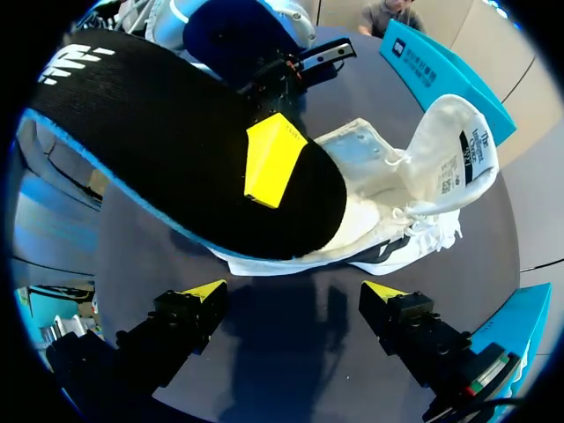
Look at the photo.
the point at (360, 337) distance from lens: 7 in
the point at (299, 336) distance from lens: 7 in
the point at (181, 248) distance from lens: 7 in
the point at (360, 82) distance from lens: 11 in
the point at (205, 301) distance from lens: 3 in
